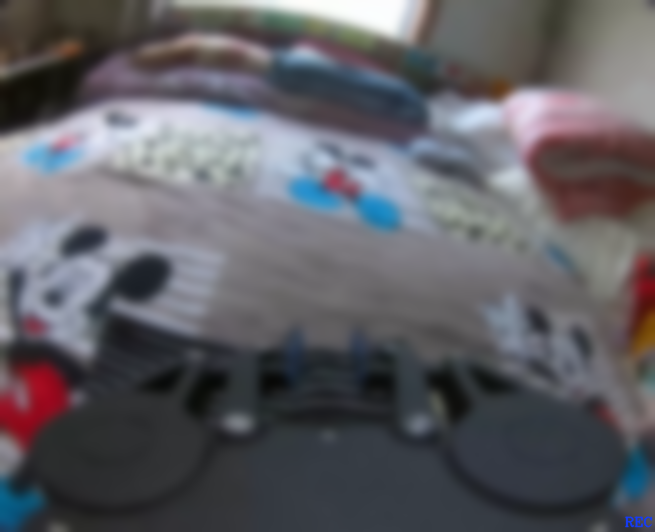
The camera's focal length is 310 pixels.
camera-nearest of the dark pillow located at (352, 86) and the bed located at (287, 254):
The bed.
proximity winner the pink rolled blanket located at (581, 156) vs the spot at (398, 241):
The spot at (398, 241).
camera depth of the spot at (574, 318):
40 centimetres.
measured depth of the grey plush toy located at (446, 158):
82 centimetres.
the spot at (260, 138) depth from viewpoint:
65 centimetres.
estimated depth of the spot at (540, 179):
63 centimetres.
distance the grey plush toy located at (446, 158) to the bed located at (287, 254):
70 centimetres.
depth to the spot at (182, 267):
27 centimetres.
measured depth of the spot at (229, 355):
21 centimetres.
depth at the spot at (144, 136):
53 centimetres.
